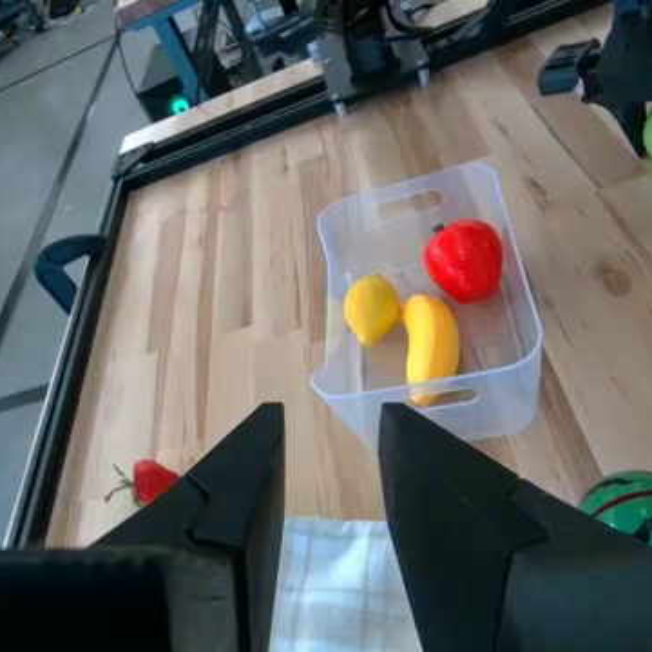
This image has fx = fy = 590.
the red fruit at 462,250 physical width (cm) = 5.6
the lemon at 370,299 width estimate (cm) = 4.9
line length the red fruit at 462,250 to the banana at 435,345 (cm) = 7.5
